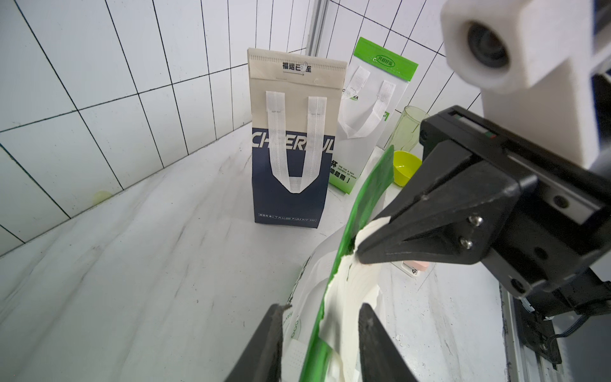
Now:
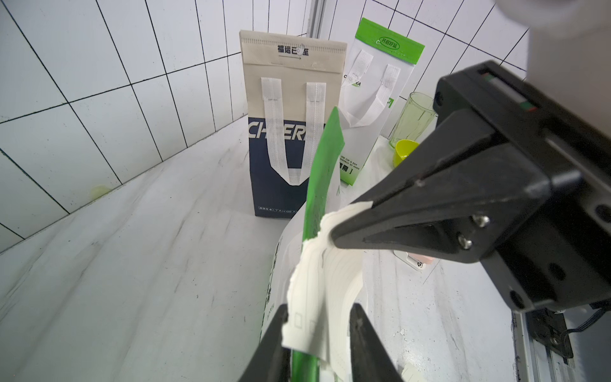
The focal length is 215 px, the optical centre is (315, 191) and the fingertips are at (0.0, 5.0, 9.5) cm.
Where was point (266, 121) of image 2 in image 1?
[269, 131]
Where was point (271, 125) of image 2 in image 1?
[274, 135]
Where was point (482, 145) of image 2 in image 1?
[465, 164]
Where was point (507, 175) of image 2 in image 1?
[488, 183]
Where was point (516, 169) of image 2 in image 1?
[493, 178]
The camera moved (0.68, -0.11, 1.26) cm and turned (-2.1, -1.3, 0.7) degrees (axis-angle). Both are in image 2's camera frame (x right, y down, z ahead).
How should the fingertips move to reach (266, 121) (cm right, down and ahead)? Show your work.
Match in image 1: (269, 131)
Lens distortion: small
With the camera's turn undone = (269, 131) rotated by (2.1, 1.3, -0.7) degrees = (273, 123)
Disparity in x = 273 − 266 = 7 px, too small to triangulate
Depth by eye ≈ 28.5 cm
Right of the camera ≈ -6.6 cm
Down from the camera ≈ -8.8 cm
From the fingertips = (right, down, depth) − fingertips = (-6.6, -8.8, 28.5) − (0.0, 5.0, 9.5) = (-6.6, -13.8, 19.0) cm
Would the fingertips close on that exact spot? no
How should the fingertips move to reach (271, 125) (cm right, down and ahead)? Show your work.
Match in image 1: (274, 135)
Lens distortion: small
With the camera's turn undone = (274, 135) rotated by (2.1, 1.3, -0.7) degrees = (278, 127)
Disparity in x = 278 − 271 = 7 px, too small to triangulate
Depth by eye ≈ 28.9 cm
Right of the camera ≈ -6.0 cm
Down from the camera ≈ -8.4 cm
From the fingertips = (right, down, depth) − fingertips = (-6.0, -8.4, 28.9) − (0.0, 5.0, 9.5) = (-6.0, -13.4, 19.4) cm
Would the fingertips close on that exact spot? no
